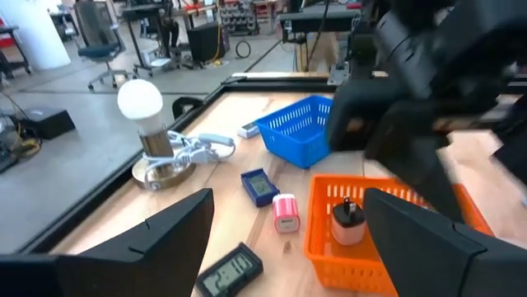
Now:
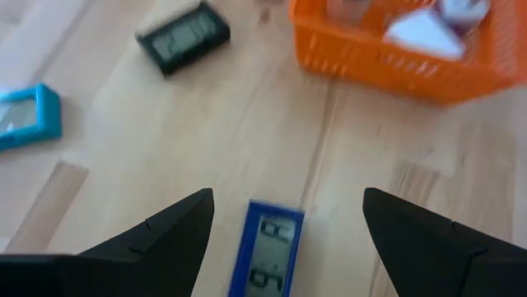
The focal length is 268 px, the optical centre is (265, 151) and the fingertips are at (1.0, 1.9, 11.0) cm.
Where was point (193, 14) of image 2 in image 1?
[233, 255]
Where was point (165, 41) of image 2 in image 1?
[214, 277]
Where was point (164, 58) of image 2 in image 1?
[212, 292]
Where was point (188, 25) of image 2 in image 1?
[231, 263]
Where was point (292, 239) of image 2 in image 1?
out of view
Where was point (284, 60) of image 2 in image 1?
[309, 282]
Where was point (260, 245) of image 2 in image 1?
out of view
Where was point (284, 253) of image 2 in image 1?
out of view
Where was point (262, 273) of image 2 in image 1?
out of view
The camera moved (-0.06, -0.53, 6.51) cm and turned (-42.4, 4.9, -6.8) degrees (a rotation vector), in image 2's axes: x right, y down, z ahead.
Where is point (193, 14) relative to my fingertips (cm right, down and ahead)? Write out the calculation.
Same point in image 1: (233, 255)
Lens distortion: small, but the shift is too small to rely on once the turn is undone
Depth ≈ 20.2 cm
Right of the camera = (x − centre x) × depth / focal length = (193 − 265) × 20.2 / 268 = -5.4 cm
Down from the camera = (y − centre y) × depth / focal length = (14 − 151) × 20.2 / 268 = -10.3 cm
From the fingertips = (right, down, depth) − fingertips = (-5.4, -10.3, 20.2) − (1.0, 1.9, 11.0) = (-6.4, -12.2, 9.2) cm
If I closed now, would that point be between the fingertips? no
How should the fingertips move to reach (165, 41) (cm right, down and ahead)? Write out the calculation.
Same point in image 1: (214, 277)
Lens distortion: small
With the camera's turn undone = (214, 277) rotated by (42.4, -4.9, 6.8) degrees = (190, 60)
Shift in x = 190 − 165 = 25 px
Pixels from centre = 190 − 265 = -75 px
Depth = (focal length × move right − pixels from centre × move ahead) / shift = (268 × (-0.06) − (-75) × 6.51) / 25 = (-16.08 − (-488.25)) / 25 = 472.17 / 25 = 18.9 cm
Right of the camera = (x − centre x) × depth / focal length = (165 − 265) × 18.9 / 268 = -7.1 cm
Down from the camera = (y − centre y) × depth / focal length = (41 − 151) × 18.9 / 268 = -7.8 cm
From the fingertips = (right, down, depth) − fingertips = (-7.1, -7.8, 18.9) − (1.0, 1.9, 11.0) = (-8.1, -9.7, 7.9) cm
If I closed now, would that point be between the fingertips? no
